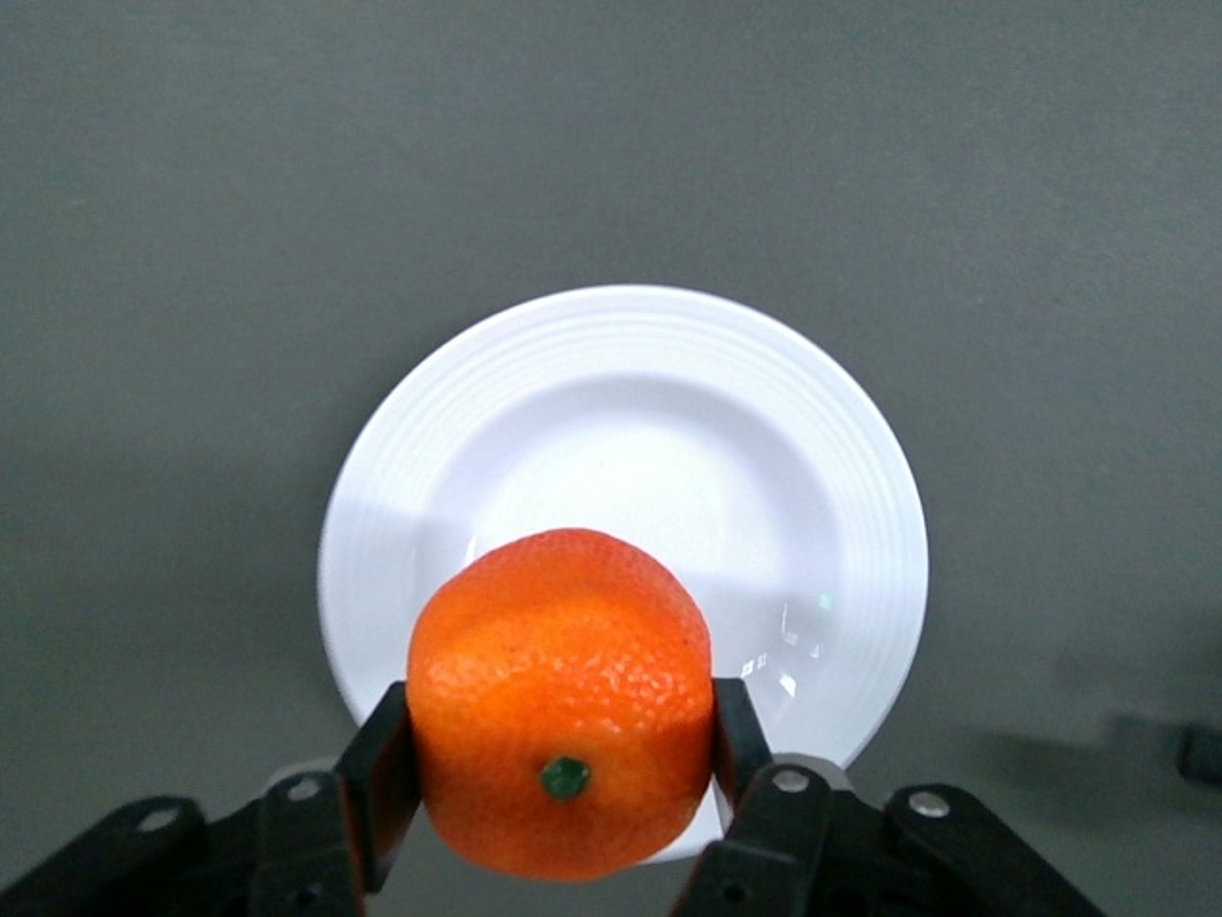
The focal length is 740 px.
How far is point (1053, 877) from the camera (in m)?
0.091
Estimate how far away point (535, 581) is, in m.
0.147
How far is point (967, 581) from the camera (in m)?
0.303
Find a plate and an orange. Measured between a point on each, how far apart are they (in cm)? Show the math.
Plate: at (669, 419), depth: about 26.9 cm
Orange: at (562, 658), depth: about 13.5 cm
Offset in the image plane: about 6.0 cm
Depth offset = 26.9 - 13.5 = 13.4 cm
Distance = sqrt(offset in the image plane^2 + depth offset^2) = sqrt(6.0^2 + 13.4^2) = 14.7 cm
